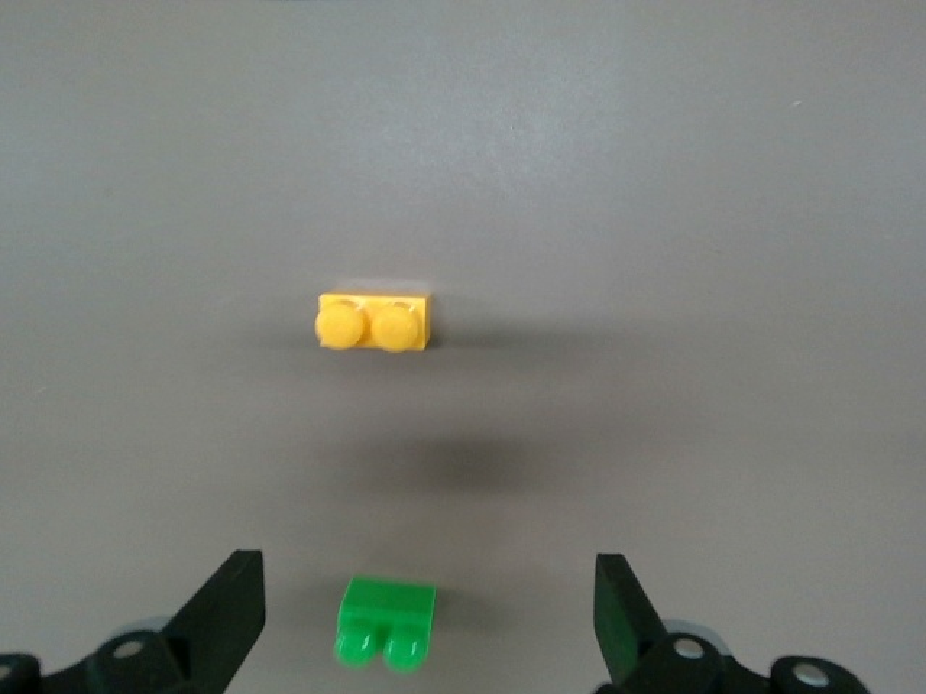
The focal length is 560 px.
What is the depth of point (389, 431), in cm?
38.2
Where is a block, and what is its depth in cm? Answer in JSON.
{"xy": [387, 615], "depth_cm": 37.4}
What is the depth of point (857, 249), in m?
0.353
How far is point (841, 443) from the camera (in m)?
0.381
